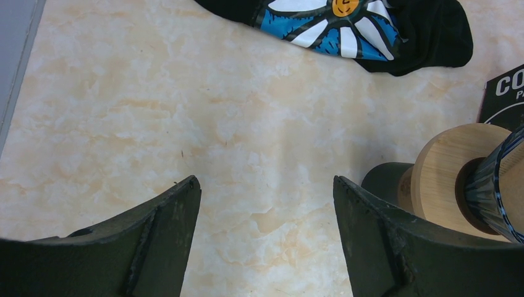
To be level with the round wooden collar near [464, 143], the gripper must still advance 6.1cm.
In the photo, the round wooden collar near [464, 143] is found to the right of the gripper.
